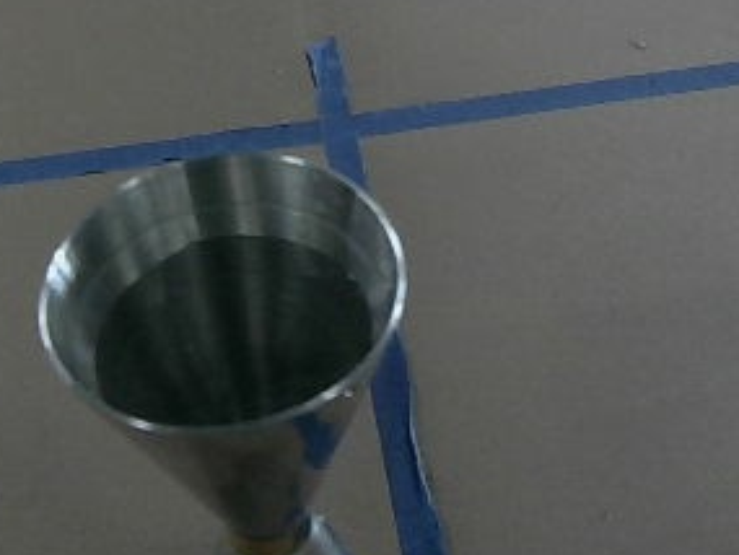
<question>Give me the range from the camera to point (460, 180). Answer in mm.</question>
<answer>332 millimetres</answer>
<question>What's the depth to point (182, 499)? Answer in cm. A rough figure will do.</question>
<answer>27 centimetres</answer>
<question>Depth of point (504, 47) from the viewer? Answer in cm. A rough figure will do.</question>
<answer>37 centimetres</answer>
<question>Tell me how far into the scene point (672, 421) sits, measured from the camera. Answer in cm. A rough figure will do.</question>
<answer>28 centimetres</answer>
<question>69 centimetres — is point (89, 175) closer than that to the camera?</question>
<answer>yes</answer>
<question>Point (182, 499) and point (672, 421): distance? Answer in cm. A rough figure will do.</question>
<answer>11 centimetres</answer>
